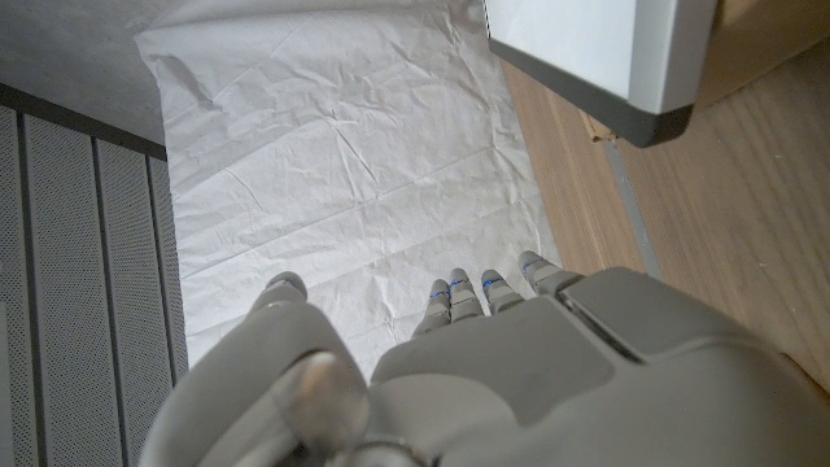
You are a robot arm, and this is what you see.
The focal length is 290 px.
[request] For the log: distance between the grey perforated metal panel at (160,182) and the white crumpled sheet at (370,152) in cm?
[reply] Approximately 137.5 cm.
